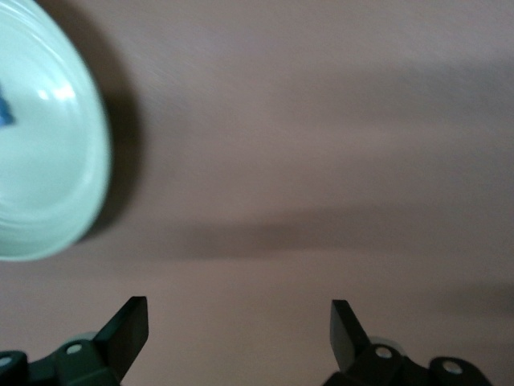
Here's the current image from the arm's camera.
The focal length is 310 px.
How far is it from the fingertips to the green plate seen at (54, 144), in cm?
18.2cm
